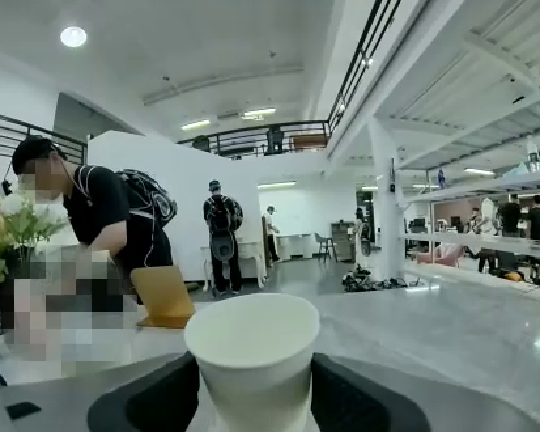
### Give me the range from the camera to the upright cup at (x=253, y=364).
Maybe 0.2 ft.

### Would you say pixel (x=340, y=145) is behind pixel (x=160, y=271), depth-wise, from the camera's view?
Yes

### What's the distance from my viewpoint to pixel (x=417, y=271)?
7.1 ft or so.

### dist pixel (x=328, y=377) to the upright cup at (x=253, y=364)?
0.1 ft

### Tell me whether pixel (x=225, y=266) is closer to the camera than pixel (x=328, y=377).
No

